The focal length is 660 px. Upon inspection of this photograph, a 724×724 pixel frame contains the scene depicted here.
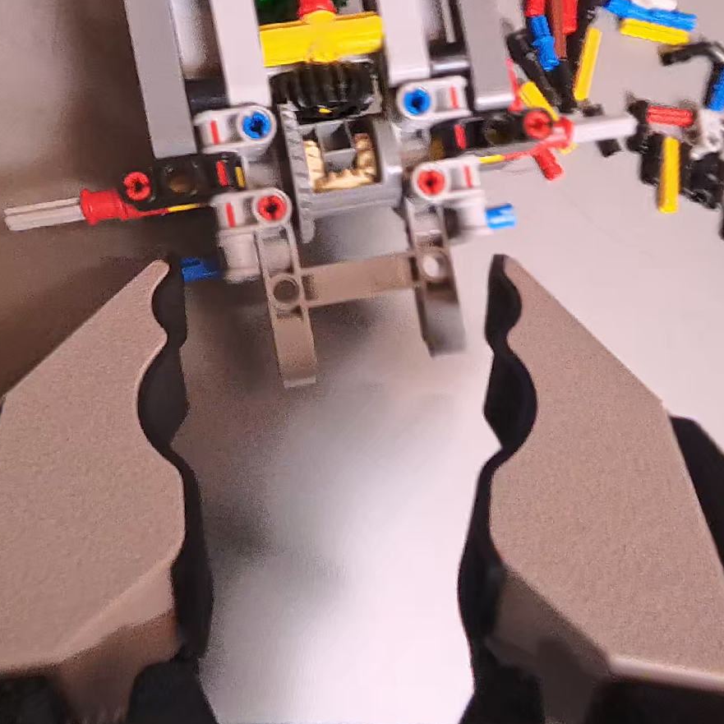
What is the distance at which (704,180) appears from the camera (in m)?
0.205

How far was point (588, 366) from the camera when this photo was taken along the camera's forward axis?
0.332 feet

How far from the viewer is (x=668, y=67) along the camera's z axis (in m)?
0.211

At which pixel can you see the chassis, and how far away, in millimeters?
(279, 11), 130 millimeters

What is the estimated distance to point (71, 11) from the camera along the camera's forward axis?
15.2cm

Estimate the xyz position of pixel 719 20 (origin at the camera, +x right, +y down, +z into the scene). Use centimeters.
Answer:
(12.0, -11.6, 21.9)

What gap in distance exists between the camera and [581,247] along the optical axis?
196mm

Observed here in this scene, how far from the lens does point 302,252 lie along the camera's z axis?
0.166 m

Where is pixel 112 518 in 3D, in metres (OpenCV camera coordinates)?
(-0.029, 0.017, 0.076)

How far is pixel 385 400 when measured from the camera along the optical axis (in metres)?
0.174

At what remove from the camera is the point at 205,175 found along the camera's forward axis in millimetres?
123

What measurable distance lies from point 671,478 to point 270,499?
102mm
